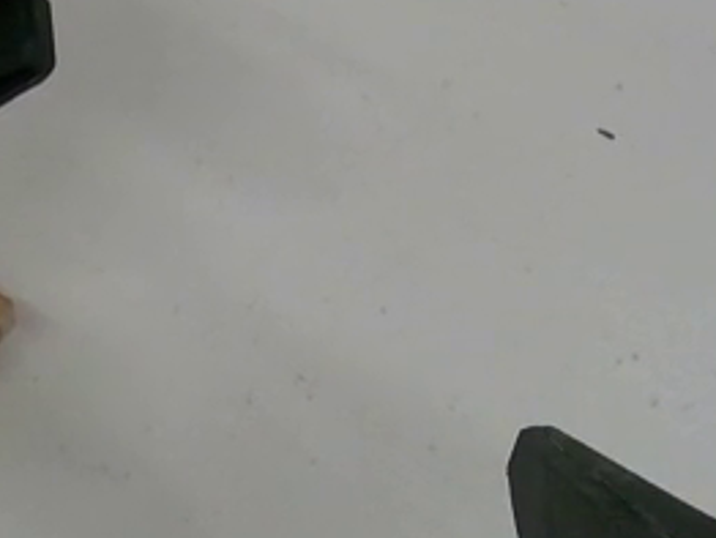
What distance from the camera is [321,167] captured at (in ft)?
1.42

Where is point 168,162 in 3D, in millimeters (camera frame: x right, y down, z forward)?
(-75, -42, 422)

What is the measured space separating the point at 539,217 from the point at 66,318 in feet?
0.62

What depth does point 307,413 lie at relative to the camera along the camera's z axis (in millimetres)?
370

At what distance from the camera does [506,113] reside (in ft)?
1.53

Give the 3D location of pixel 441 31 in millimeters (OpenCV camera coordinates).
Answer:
(35, -105, 489)

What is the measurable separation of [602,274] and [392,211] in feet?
0.27

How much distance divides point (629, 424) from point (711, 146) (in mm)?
147

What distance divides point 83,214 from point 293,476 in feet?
0.43

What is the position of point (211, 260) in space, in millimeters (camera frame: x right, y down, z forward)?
(-55, -3, 399)

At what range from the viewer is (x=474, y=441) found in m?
0.37

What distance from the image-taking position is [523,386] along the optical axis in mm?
391

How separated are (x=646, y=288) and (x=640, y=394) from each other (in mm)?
47

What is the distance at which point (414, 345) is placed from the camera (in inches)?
15.46

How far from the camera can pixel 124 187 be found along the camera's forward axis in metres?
0.41

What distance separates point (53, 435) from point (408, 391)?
4.85 inches

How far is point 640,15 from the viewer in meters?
0.52

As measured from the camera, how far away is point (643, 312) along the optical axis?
16.48 inches
